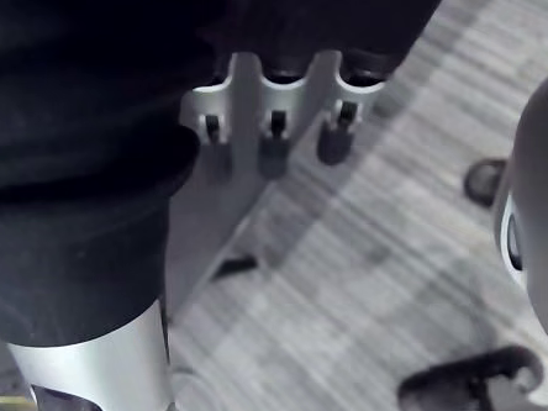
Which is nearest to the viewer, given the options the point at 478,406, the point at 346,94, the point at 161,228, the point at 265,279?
the point at 161,228

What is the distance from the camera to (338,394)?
60.2cm

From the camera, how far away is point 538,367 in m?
0.519

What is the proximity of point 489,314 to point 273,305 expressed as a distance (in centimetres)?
33.0

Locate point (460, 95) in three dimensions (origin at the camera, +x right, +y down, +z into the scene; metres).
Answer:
(0.268, -0.158, 0.553)

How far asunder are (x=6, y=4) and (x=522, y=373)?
66.3cm

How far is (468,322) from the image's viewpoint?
0.550 m

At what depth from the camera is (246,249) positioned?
66.5 centimetres

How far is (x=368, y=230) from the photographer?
59.9 cm

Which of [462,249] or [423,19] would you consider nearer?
[423,19]

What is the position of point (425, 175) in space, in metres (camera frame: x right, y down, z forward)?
(0.226, -0.044, 0.570)

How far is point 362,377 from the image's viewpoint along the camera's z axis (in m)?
0.592

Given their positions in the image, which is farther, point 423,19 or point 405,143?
point 405,143

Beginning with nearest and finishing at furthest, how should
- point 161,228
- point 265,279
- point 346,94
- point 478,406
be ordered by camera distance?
point 161,228
point 346,94
point 478,406
point 265,279

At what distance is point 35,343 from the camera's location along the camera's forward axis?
0.191 ft

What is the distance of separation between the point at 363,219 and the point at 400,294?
0.131 metres

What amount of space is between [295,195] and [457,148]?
0.824 feet

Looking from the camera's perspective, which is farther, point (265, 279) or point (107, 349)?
point (265, 279)

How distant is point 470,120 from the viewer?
1.801ft

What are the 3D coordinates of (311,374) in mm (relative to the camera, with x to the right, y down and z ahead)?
(64, 287, 626)

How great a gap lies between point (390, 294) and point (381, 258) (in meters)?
0.058

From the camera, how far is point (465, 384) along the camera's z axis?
52.8 centimetres

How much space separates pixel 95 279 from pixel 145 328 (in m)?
0.018
